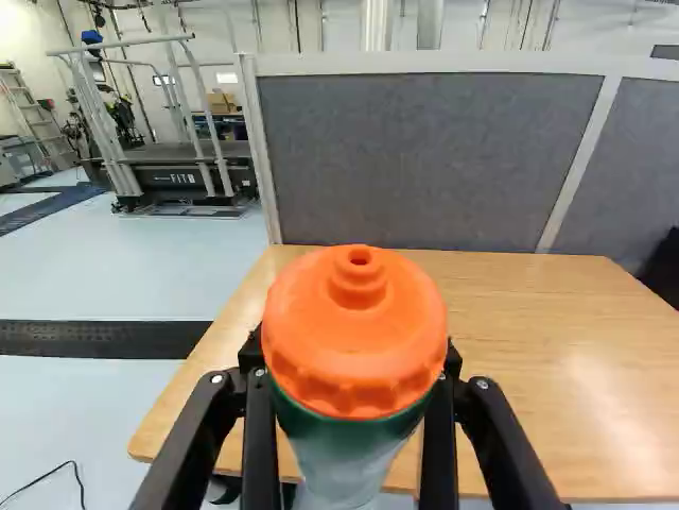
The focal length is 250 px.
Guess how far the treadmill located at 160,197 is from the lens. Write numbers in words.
two thousand six hundred twenty-seven millimetres
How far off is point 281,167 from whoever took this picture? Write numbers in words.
six hundred ninety-four millimetres
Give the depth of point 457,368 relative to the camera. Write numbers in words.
one hundred twenty-six millimetres
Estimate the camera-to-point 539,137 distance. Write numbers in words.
six hundred seventeen millimetres
